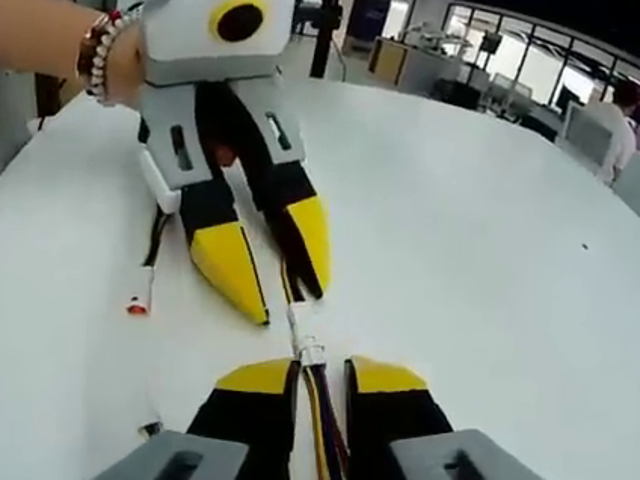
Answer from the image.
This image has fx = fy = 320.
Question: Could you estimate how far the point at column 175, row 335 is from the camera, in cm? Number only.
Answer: 12.9

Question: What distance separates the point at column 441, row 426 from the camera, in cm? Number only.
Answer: 6.5

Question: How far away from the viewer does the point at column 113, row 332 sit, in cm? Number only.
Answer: 12.0

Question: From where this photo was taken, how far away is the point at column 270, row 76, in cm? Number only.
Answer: 17.0

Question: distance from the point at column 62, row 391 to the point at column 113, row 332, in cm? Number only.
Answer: 4.0

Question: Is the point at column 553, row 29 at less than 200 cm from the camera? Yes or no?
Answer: No.

